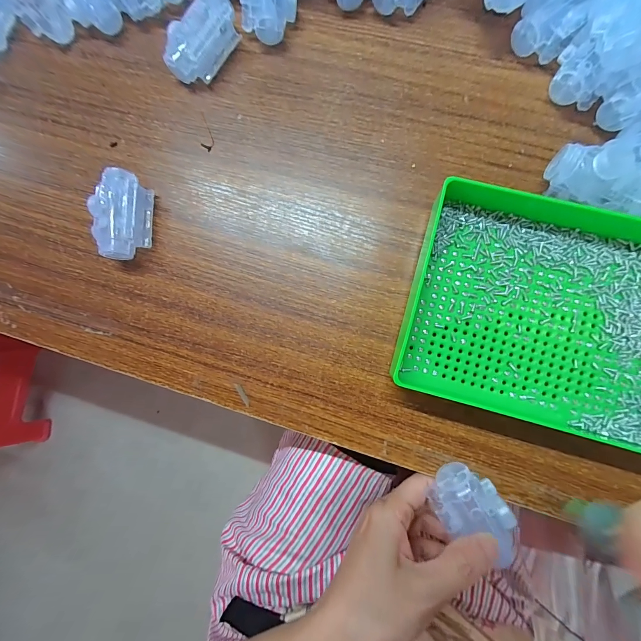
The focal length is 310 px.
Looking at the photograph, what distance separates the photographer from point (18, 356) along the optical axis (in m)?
0.802

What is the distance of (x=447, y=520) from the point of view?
0.677 feet

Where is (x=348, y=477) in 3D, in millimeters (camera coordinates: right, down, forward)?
(28, 157, 306)

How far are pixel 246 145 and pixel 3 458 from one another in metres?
1.154

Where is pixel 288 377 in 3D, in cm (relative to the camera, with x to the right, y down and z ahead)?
(-2.6, 4.6, 25.0)

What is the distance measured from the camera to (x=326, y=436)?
243mm

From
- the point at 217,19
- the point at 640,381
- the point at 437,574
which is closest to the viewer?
the point at 437,574

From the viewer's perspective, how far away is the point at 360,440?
0.241 meters

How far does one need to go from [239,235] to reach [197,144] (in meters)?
0.089

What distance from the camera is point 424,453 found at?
0.237 metres

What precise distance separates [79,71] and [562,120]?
1.384 ft

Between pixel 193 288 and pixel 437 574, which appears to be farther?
pixel 193 288

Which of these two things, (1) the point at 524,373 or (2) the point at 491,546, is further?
(1) the point at 524,373

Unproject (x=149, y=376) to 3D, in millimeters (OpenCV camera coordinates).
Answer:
(-143, 47, 256)

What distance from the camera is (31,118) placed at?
0.906 feet

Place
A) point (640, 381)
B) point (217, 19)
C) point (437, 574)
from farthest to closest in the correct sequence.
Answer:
point (217, 19), point (640, 381), point (437, 574)

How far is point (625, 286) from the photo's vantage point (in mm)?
219

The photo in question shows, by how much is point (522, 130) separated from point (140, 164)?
1.056 feet

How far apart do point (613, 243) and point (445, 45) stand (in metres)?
0.209

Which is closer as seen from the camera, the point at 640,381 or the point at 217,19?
the point at 640,381

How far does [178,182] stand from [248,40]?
0.142 metres

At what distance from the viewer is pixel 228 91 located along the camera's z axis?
10.67 inches

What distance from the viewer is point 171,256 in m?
0.263
